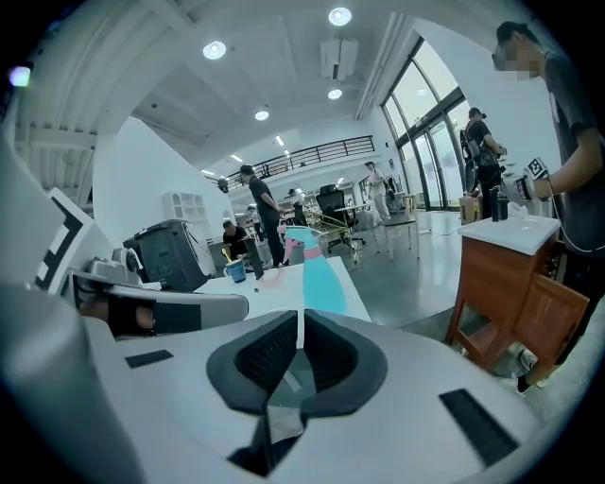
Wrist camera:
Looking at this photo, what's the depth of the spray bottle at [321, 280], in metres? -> 0.25
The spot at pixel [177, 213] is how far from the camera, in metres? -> 2.27
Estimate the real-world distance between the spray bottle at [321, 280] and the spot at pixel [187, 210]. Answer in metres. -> 3.47
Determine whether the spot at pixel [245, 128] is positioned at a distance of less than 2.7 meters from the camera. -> No.
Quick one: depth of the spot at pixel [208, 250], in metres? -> 2.58
